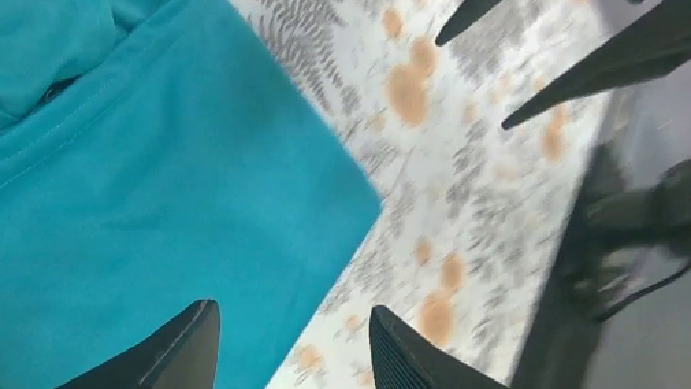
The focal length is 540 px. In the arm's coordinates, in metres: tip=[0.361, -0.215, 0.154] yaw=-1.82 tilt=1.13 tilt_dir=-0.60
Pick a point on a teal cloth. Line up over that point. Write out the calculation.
Teal cloth: pixel (41, 232)
Spot straight below the gripper: (129, 318)
Gap right in the picture: about -0.041 m
Gap up in the picture: about 0.037 m
Picture right, in the arm's axes = (cos(yaw), sin(yaw)) = (cos(-1.82), sin(-1.82)) = (-0.247, -0.969)
Picture up, in the arm's axes = (-sin(yaw), cos(yaw)) = (0.969, -0.247)
Move = gap right * picture right + gap up * picture up = -0.041 * (-0.247, -0.969) + 0.037 * (0.969, -0.247) = (0.046, 0.031) m
New position = tip + move = (0.361, -0.215) + (0.046, 0.031) = (0.407, -0.184) m
Length of the move = sqrt(0.046^2 + 0.031^2) = 0.055 m
Already lined up (within 0.02 m)? 0.055 >= 0.02, so no
